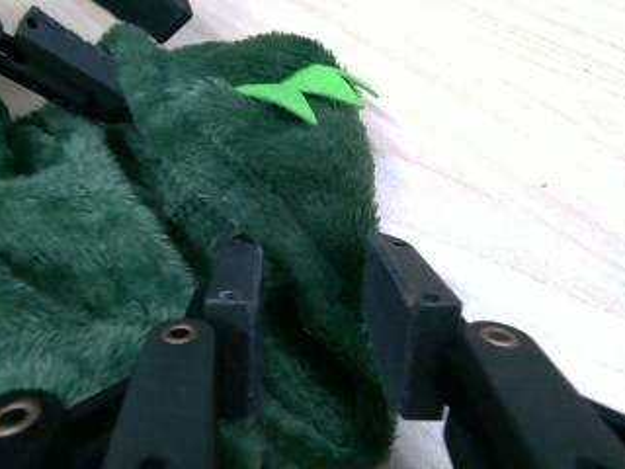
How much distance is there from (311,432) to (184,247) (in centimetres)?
4.6

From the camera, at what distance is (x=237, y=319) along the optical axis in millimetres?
65

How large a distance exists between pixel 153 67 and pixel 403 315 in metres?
0.07

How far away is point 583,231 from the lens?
13.3 centimetres

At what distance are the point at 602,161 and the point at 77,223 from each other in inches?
6.04

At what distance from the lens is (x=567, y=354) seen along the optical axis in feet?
0.39

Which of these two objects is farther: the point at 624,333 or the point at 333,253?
the point at 624,333

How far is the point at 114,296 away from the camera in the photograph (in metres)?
0.08

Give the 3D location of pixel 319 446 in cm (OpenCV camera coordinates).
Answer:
(0.1, 3.9, 7.9)

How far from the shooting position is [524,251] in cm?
13.0

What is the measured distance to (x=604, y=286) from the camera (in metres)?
0.13

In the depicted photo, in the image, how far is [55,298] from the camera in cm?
8.2

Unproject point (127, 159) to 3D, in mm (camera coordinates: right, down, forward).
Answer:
(-45, -18, 100)

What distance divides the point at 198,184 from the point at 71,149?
3.8 cm

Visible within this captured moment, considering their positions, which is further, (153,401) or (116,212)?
(116,212)

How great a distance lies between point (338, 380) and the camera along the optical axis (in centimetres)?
8.5

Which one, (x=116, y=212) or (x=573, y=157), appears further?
(x=573, y=157)

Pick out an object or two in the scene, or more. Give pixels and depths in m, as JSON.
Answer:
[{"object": "plush", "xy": [53, 243], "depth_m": 0.084}, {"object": "spikes", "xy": [307, 88], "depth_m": 0.095}]
